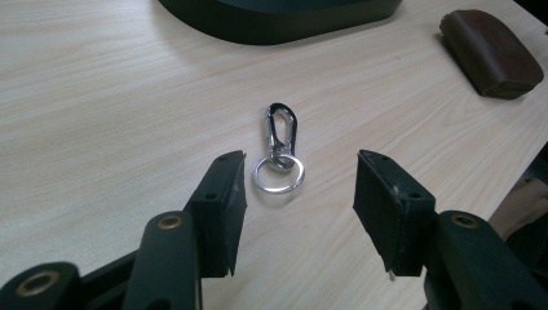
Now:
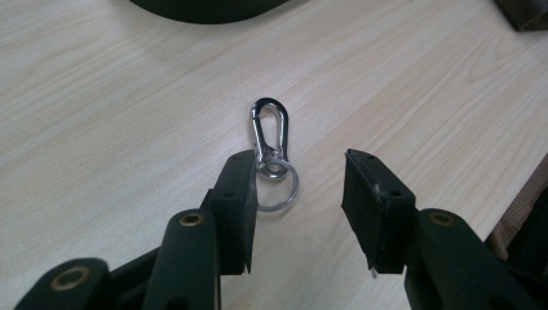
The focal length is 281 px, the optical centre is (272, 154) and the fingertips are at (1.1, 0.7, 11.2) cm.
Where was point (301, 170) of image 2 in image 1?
[305, 167]
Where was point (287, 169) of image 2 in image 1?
[294, 163]
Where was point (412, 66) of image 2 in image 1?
[400, 105]
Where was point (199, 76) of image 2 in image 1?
[223, 79]
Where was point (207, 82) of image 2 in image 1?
[229, 84]
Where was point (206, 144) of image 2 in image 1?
[223, 132]
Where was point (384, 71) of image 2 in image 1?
[377, 104]
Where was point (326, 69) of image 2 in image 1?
[330, 94]
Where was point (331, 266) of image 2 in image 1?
[329, 254]
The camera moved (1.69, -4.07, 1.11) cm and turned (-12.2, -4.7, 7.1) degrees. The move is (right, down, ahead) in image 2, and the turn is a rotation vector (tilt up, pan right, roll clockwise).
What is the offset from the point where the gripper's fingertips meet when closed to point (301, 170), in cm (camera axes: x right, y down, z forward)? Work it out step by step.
Match in image 1: (305, 167)
Lens distortion: small
Corrected for the turn = (305, 167) rotated by (12.2, 4.7, -7.1) degrees = (327, 101)
Shift in y = 101 − 170 = -69 px
Pixels from centre = 101 − 154 = -53 px
Depth = (focal length × move down − pixels from centre × move ahead) / shift = (281 × (-4.07) − (-53) × 1.11) / (-69) = (-1143.67 − (-58.83)) / (-69) = -1084.84 / (-69) = 15.7 cm
Right of the camera = (x − centre x) × depth / focal length = (301 − 272) × 15.7 / 281 = 1.6 cm
Down from the camera = (y − centre y) × depth / focal length = (170 − 154) × 15.7 / 281 = 0.9 cm
From the fingertips = (right, down, depth) − fingertips = (1.6, 0.9, 15.7) − (1.1, 0.7, 11.2) = (0.5, 0.2, 4.5) cm
Would the fingertips close on that exact spot? no
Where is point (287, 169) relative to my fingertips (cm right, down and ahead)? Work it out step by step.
Match in image 1: (294, 163)
Lens distortion: small
Corrected for the turn = (294, 163) rotated by (12.2, 4.7, -7.1) degrees = (315, 98)
Shift in y = 98 − 169 = -71 px
Pixels from centre = 98 − 154 = -56 px
Depth = (focal length × move down − pixels from centre × move ahead) / shift = (281 × (-4.07) − (-56) × 1.11) / (-71) = (-1143.67 − (-62.16)) / (-71) = -1081.51 / (-71) = 15.2 cm
Right of the camera = (x − centre x) × depth / focal length = (287 − 272) × 15.2 / 281 = 0.8 cm
Down from the camera = (y − centre y) × depth / focal length = (169 − 154) × 15.2 / 281 = 0.8 cm
From the fingertips = (right, down, depth) − fingertips = (0.8, 0.8, 15.2) − (1.1, 0.7, 11.2) = (-0.3, 0.1, 4.0) cm
Would the fingertips close on that exact spot? no
